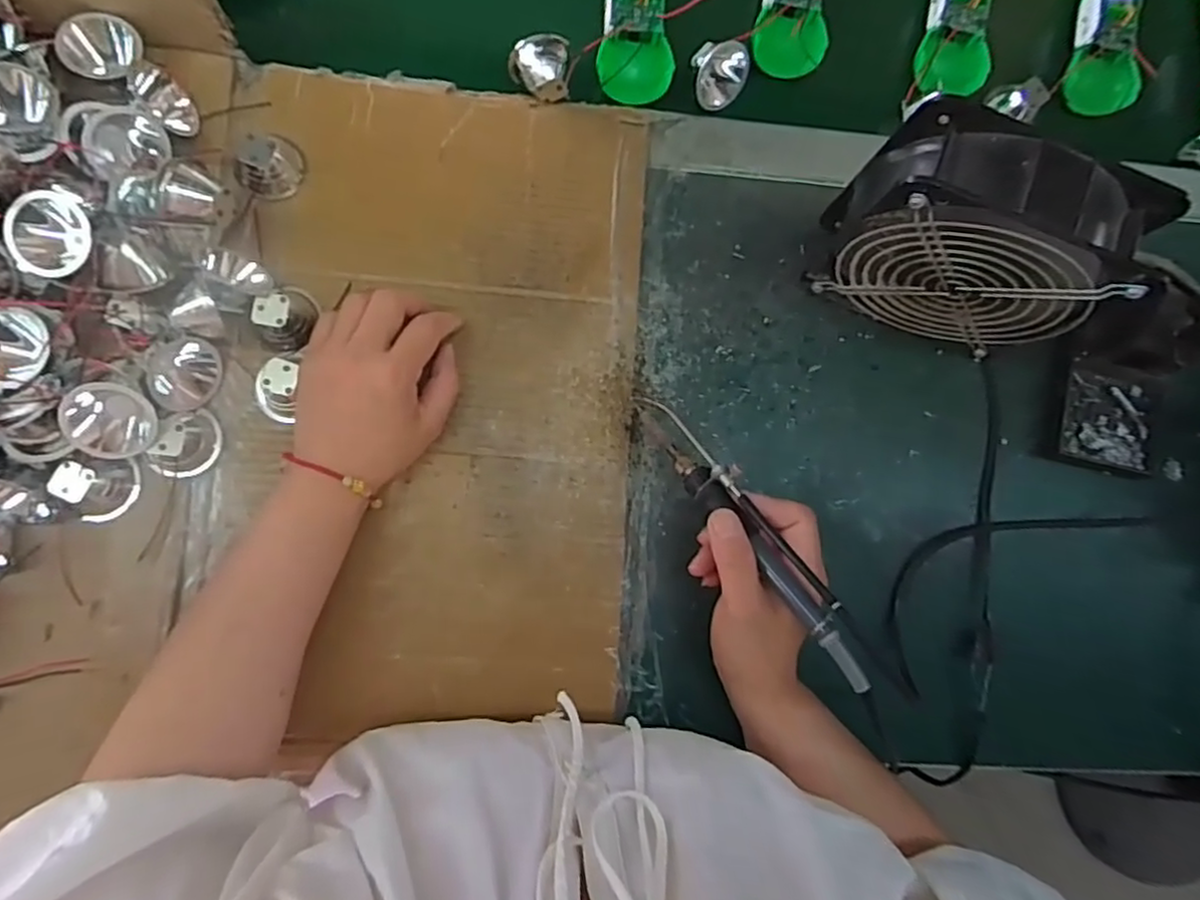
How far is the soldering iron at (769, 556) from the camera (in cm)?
37.1
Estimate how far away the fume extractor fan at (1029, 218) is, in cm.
38.5
